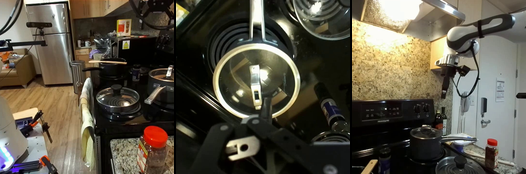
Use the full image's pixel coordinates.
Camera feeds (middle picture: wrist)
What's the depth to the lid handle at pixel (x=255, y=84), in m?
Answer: ~0.321 m
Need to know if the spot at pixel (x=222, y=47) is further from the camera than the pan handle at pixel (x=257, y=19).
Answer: Yep
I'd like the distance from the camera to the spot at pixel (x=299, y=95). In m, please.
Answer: ~0.527 m
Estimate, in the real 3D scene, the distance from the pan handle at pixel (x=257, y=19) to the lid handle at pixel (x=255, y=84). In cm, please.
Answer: ~11.9 cm
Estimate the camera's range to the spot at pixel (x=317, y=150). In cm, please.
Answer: ~7.8 cm
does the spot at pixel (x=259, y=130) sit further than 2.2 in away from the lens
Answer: Yep
